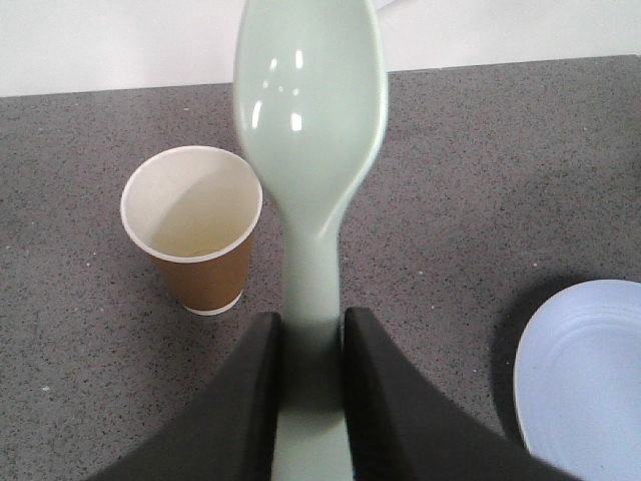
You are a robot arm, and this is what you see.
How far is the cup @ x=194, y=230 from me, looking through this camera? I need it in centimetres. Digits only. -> 39.6
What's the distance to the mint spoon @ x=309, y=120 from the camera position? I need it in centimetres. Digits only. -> 11.8
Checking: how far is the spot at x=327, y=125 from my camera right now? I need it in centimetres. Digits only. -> 11.7
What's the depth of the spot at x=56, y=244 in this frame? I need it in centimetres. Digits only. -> 42.4
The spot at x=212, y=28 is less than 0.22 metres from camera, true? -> No.
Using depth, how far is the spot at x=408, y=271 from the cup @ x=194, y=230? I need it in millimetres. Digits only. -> 190
